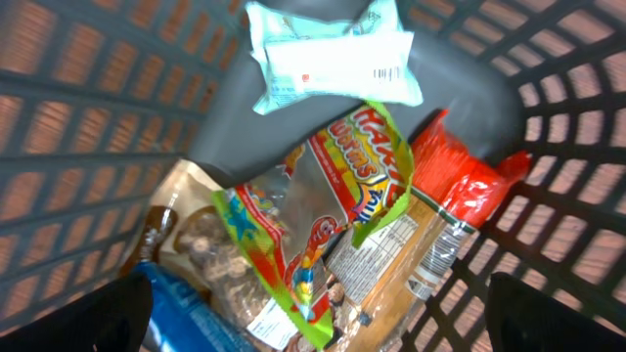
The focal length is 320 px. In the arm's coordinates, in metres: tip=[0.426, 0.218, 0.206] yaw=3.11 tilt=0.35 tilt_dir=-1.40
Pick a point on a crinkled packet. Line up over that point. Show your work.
Crinkled packet: pixel (334, 191)
Spot straight below the gripper: (325, 206)
Gap right in the image ≈ 0.006 m
Gap up in the image ≈ 0.010 m
Image right, in the arm's axes = (cos(yaw), sin(yaw)) = (cos(3.11), sin(3.11)) = (-1.000, 0.032)
Image up, in the arm's axes = (-sin(yaw), cos(yaw)) = (-0.032, -1.000)
Move = gap right · image right + gap up · image up = 0.006 · (-1.000, 0.032) + 0.010 · (-0.032, -1.000) = (-0.006, -0.010) m
Target = tip + move = (0.426, 0.218) + (-0.006, -0.010) = (0.420, 0.208) m
Distance to move = √((-0.006)² + (-0.010)²) = 0.012 m
Lined up before moving (within 0.02 m)? 0.012 < 0.02, so yes
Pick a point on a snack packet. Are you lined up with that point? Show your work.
Snack packet: pixel (277, 27)
Spot straight below the gripper: (325, 206)
Gap right in the image ≈ -0.037 m
Gap up in the image ≈ 0.122 m
Image right, in the arm's axes = (cos(yaw), sin(yaw)) = (cos(3.11), sin(3.11)) = (-1.000, 0.032)
Image up, in the arm's axes = (-sin(yaw), cos(yaw)) = (-0.032, -1.000)
Move = gap right · image right + gap up · image up = -0.037 · (-1.000, 0.032) + 0.122 · (-0.032, -1.000) = (0.033, -0.123) m
Target = tip + move = (0.426, 0.218) + (0.033, -0.123) = (0.459, 0.095) m
Distance to move = √(0.033² + (-0.123)²) = 0.127 m
Lined up (within 0.02 m)? 0.127 ≥ 0.02, so no
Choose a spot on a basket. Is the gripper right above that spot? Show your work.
Basket: pixel (113, 64)
Spot straight below the gripper: (325, 206)
Gap right in the image ≈ -0.102 m
Gap up in the image ≈ 0.080 m
Image right, in the arm's axes = (cos(yaw), sin(yaw)) = (cos(3.11), sin(3.11)) = (-1.000, 0.032)
Image up, in the arm's axes = (-sin(yaw), cos(yaw)) = (-0.032, -1.000)
Move = gap right · image right + gap up · image up = -0.102 · (-1.000, 0.032) + 0.080 · (-0.032, -1.000) = (0.099, -0.083) m
Target = tip + move = (0.426, 0.218) + (0.099, -0.083) = (0.525, 0.135) m
Distance to move = √(0.099² + (-0.083)²) = 0.129 m
Lined up (within 0.02 m)? 0.129 ≥ 0.02, so no
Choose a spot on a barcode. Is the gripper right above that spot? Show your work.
Barcode: pixel (440, 257)
Spot straight below the gripper: (325, 206)
Gap right in the image ≈ 0.081 m
Gap up in the image ≈ -0.036 m
Image right, in the arm's axes = (cos(yaw), sin(yaw)) = (cos(3.11), sin(3.11)) = (-1.000, 0.032)
Image up, in the arm's axes = (-sin(yaw), cos(yaw)) = (-0.032, -1.000)
Move = gap right · image right + gap up · image up = 0.081 · (-1.000, 0.032) + (-0.036) · (-0.032, -1.000) = (-0.080, 0.039) m
Target = tip + move = (0.426, 0.218) + (-0.080, 0.039) = (0.346, 0.257) m
Distance to move = √((-0.080)² + 0.039²) = 0.089 m
Lined up (within 0.02 m)? 0.089 ≥ 0.02, so no
